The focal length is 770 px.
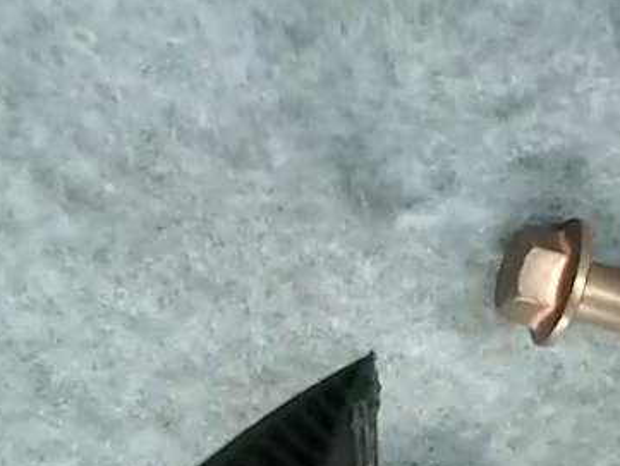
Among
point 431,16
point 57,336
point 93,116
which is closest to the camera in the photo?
point 431,16

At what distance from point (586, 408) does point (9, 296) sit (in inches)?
4.40

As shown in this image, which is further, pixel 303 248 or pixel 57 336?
pixel 57 336

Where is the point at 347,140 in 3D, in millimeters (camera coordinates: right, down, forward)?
(6, -15, 127)

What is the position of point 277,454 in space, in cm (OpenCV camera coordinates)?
(-0.4, 3.0, 10.7)

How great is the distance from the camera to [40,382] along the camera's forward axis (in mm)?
165

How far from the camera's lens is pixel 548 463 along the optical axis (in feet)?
0.477

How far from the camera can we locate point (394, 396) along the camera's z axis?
14.7 cm

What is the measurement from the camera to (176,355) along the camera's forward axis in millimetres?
154

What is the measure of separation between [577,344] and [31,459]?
120 mm

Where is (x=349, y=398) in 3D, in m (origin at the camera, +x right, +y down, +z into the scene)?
(0.006, 0.025, 0.115)

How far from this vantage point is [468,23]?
114 mm

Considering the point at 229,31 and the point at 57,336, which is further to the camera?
the point at 57,336

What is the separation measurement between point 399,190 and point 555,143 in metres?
0.026

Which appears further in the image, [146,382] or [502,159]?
[146,382]

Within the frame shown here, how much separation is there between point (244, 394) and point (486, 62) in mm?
80

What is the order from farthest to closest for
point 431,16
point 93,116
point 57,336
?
1. point 57,336
2. point 93,116
3. point 431,16

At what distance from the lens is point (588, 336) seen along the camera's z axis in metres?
0.132

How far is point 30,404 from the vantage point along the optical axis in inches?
6.65

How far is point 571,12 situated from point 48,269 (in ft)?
0.338

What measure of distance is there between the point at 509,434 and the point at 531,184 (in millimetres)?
52

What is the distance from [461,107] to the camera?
0.393 feet

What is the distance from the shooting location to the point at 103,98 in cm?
13.4
